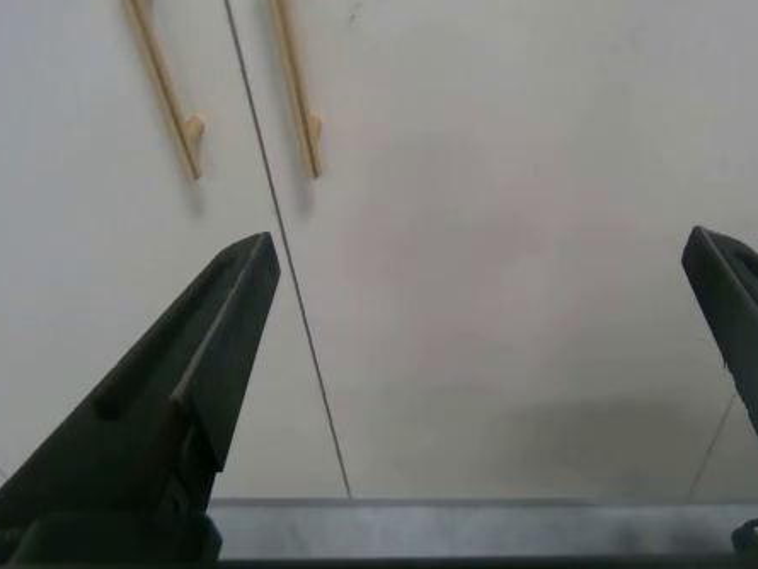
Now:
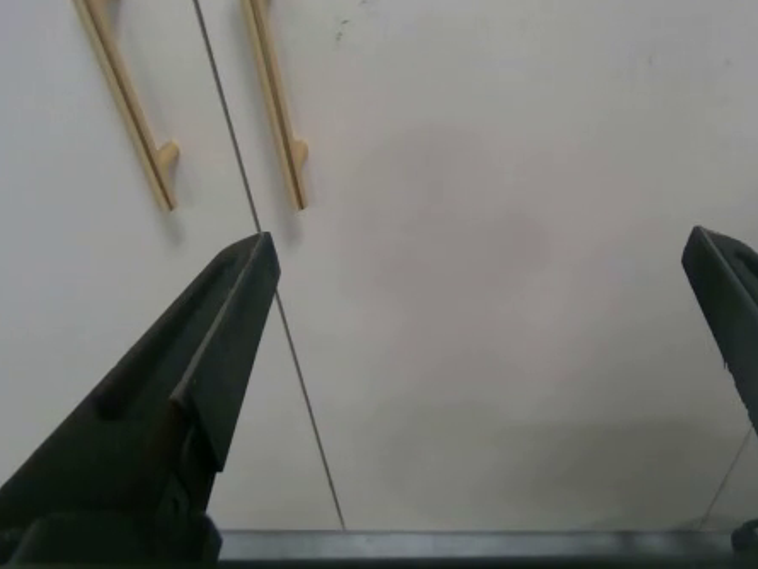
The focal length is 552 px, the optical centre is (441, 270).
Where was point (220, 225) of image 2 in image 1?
[239, 196]
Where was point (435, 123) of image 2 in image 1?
[438, 99]
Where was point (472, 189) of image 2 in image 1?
[472, 161]
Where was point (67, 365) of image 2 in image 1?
[90, 333]
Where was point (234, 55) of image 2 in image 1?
[257, 35]
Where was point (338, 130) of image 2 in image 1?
[350, 105]
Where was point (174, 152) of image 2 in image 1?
[199, 127]
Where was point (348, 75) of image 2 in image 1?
[360, 54]
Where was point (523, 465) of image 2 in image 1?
[520, 434]
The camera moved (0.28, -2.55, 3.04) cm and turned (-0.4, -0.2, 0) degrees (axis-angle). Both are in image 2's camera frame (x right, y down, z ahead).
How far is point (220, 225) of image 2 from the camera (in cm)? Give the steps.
Same point in image 1: (239, 196)
Lens distortion: small
With the camera's turn undone = (239, 196) rotated by (0.4, 0.2, 0) degrees = (241, 192)
Shift in y = 192 - 225 = -33 px
Pixels from centre = 192 - 270 = -78 px
Depth = (focal length * move down - pixels from centre * move ahead) / shift = (552 * (-2.55) - (-78) * 3.04) / (-33) = (-1407.6 - (-237.12)) / (-33) = -1170.48 / (-33) = 35.5 cm
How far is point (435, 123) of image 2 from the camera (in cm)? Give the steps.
Same point in image 1: (438, 99)
Lens distortion: small
With the camera's turn undone = (438, 99) rotated by (0.4, 0.2, 0) degrees = (440, 95)
Shift in y = 95 - 123 = -28 px
Pixels from centre = 95 - 270 = -175 px
Depth = (focal length * move down - pixels from centre * move ahead) / shift = (552 * (-2.55) - (-175) * 3.04) / (-28) = (-1407.6 - (-532)) / (-28) = -875.6 / (-28) = 31.3 cm
